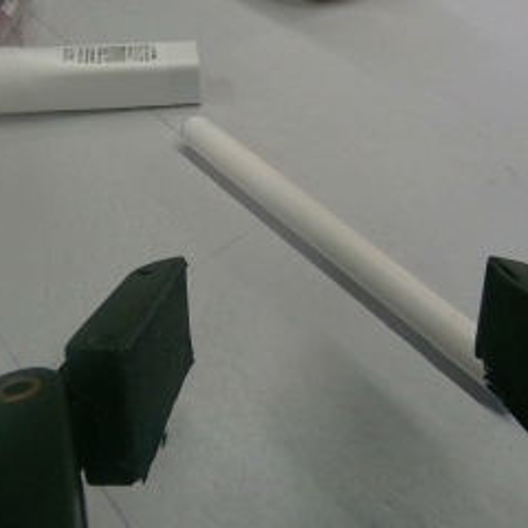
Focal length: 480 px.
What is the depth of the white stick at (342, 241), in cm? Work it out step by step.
True size ≈ 1.1 cm
Edges: (329, 259), (351, 231)
Size in the image = √((351 − 329)² + (259 − 231)²) = 36 px
Distance = focal length × true size / size in the image = 480 × 1.1 / 36 = 14.7 cm
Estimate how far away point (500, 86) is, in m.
0.226
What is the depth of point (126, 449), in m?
0.069
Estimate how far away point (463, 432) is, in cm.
12.8
